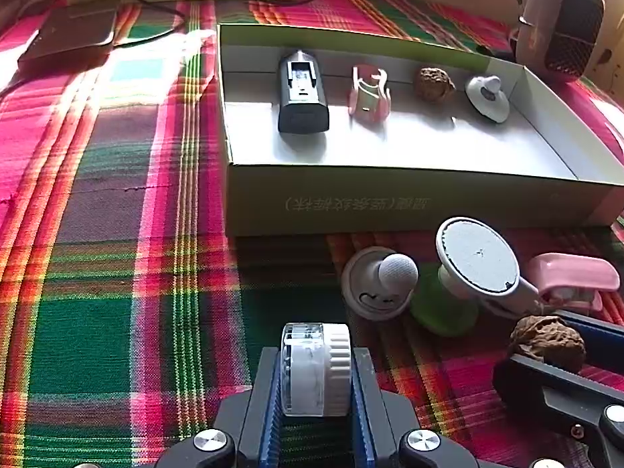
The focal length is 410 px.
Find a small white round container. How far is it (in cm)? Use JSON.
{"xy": [317, 369], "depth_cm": 10.5}
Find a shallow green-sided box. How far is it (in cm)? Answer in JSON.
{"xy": [421, 200], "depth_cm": 16.4}
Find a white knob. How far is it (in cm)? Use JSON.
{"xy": [488, 96], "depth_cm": 26.0}
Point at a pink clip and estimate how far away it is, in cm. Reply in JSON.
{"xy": [367, 93], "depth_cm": 22.8}
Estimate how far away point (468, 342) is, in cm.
14.8
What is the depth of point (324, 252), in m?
0.16
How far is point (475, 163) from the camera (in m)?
0.23
